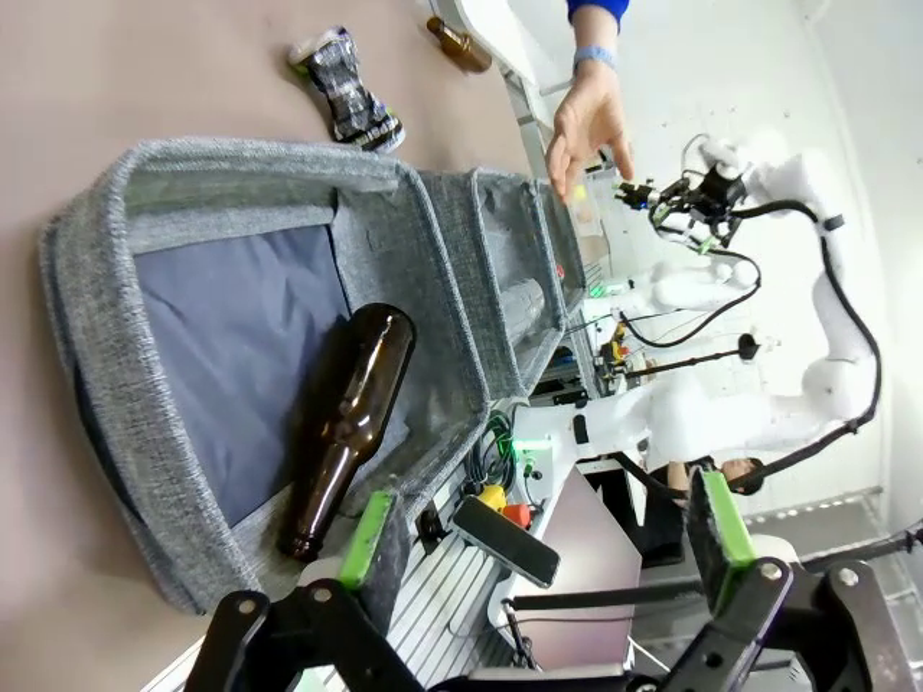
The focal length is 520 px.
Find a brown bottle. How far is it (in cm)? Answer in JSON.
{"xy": [335, 446], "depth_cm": 32.2}
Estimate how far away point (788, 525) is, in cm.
388.1
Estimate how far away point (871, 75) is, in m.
2.18
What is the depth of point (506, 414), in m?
1.03
